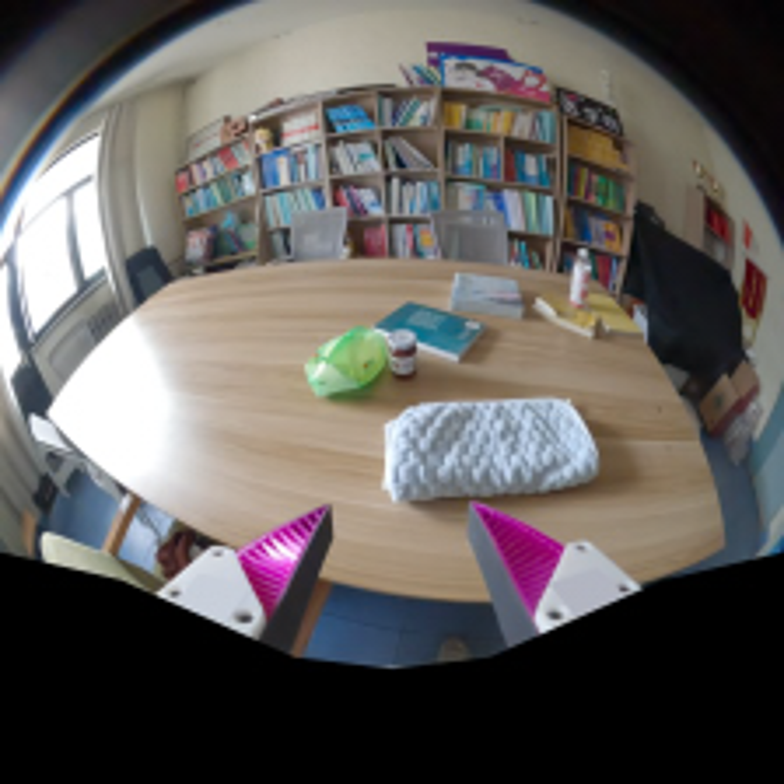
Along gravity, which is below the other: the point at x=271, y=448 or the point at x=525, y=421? point at x=271, y=448
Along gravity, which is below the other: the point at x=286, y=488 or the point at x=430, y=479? point at x=286, y=488
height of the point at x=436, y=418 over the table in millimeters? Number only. 54
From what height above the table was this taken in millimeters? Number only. 414
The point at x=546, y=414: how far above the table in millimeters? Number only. 35
